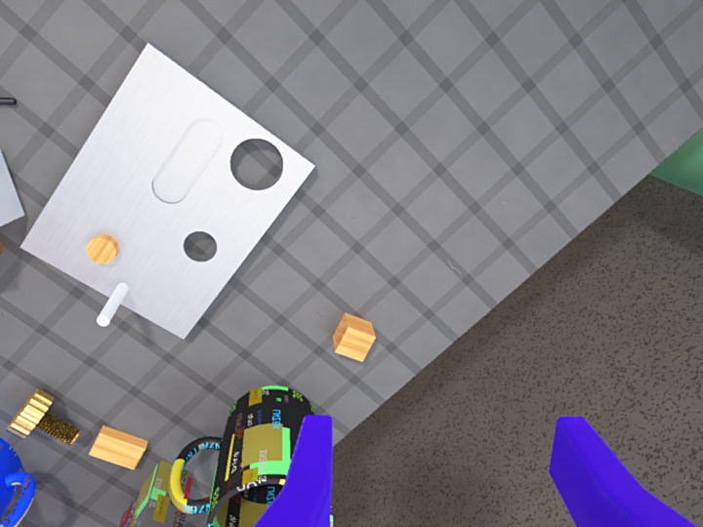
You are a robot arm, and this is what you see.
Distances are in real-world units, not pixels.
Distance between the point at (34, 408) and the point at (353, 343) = 25.6 cm
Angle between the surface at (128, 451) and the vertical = 89°
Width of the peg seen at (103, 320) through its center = 0.8 cm
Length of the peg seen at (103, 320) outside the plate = 5.3 cm
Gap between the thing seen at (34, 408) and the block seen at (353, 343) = 22.3 cm
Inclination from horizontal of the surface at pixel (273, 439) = 88°
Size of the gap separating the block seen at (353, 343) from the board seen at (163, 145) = 9.8 cm
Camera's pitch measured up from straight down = 24°
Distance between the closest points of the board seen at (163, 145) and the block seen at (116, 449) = 11.7 cm
